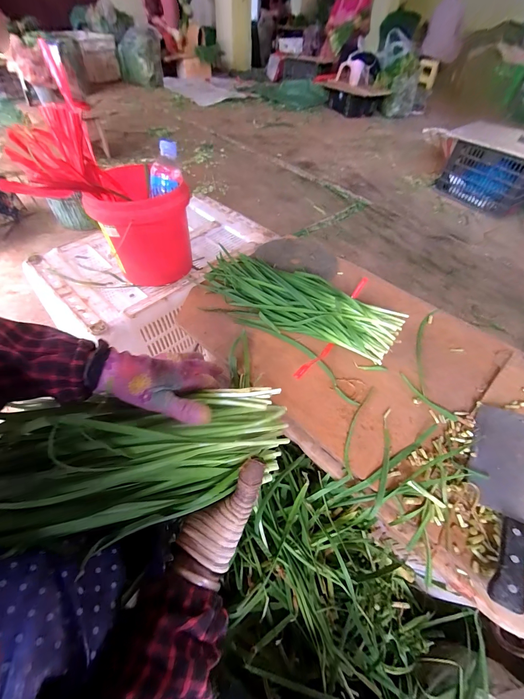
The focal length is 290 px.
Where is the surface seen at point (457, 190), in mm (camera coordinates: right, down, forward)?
(1292, -1043, 2006)

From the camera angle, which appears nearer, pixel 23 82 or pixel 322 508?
pixel 322 508

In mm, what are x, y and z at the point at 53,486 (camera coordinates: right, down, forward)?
(-184, 122, 243)

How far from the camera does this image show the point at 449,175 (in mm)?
2013

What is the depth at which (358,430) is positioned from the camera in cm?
45.2

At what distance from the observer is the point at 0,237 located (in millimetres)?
1427

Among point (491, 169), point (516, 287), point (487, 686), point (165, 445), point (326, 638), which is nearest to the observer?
point (165, 445)

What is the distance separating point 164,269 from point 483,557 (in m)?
0.728

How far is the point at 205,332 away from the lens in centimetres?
57.4

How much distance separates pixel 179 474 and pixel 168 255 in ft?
1.625

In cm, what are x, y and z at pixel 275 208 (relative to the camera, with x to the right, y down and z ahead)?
(7.6, -81.5, 172.6)

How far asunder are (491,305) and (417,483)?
123.8 centimetres

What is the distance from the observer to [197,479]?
0.291 metres

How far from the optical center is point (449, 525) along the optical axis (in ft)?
1.232

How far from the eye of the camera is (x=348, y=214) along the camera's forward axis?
1.814 m

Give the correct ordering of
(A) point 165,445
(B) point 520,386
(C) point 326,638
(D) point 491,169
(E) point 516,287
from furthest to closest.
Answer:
(D) point 491,169, (E) point 516,287, (B) point 520,386, (C) point 326,638, (A) point 165,445

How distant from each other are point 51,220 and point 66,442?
1.699m

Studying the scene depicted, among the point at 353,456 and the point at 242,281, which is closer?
the point at 353,456

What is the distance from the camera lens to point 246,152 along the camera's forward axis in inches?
92.99

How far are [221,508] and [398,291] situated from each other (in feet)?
1.981

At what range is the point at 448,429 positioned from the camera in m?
0.464

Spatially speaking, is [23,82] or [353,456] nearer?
[353,456]

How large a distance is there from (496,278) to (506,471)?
1378 millimetres
